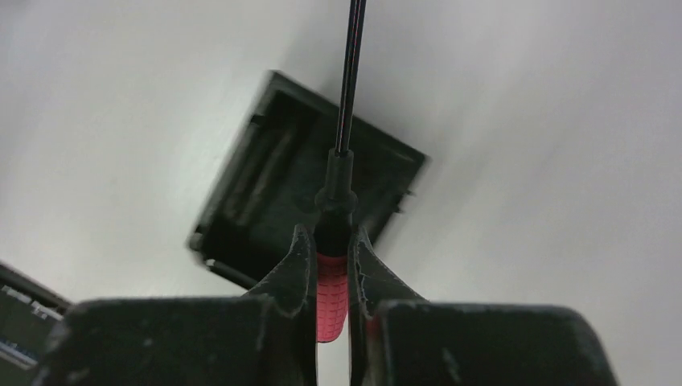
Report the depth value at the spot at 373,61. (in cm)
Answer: ~29.0 centimetres
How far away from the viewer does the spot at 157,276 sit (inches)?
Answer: ~13.5 inches
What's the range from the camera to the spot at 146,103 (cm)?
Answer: ~30.6 centimetres
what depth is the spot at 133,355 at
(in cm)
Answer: ~3.2 centimetres
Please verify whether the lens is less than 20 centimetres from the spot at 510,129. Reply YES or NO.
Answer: NO
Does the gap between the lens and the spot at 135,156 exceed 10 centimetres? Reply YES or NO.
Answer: YES
